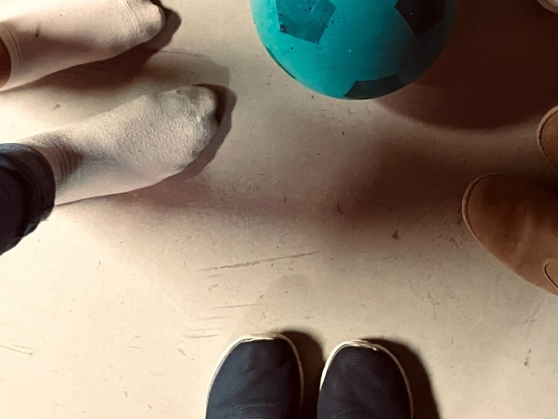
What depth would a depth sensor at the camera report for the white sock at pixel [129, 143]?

34.9 inches

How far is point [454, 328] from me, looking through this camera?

36.1 inches

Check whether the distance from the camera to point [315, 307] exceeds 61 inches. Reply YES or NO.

NO

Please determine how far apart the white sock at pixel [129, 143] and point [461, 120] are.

14.2 inches

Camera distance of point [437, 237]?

36.3 inches

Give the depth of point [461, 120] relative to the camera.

36.3 inches

